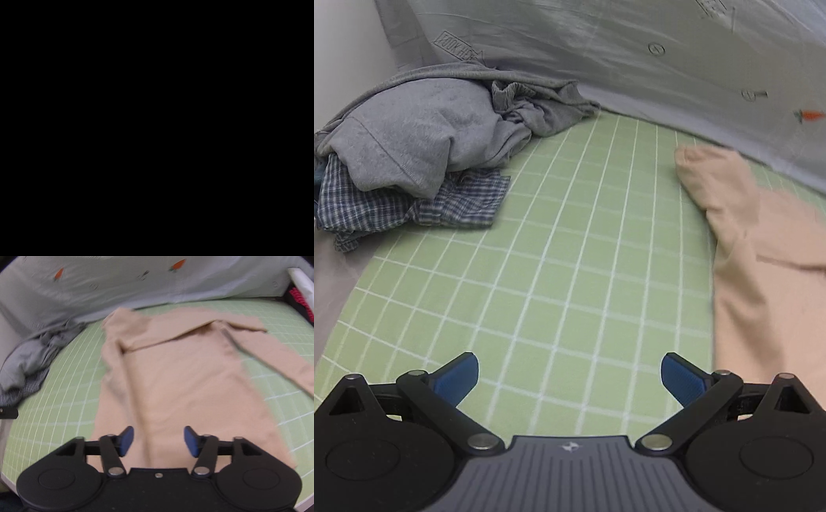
**depth from camera for the spot at (x=64, y=452)**
3 inches.

**What's the camera depth reading for the spot at (x=172, y=311)?**
17 inches.

**Length of the straight line joining the spot at (x=64, y=452) and the green checked sheet at (x=63, y=394)?**
12 inches.

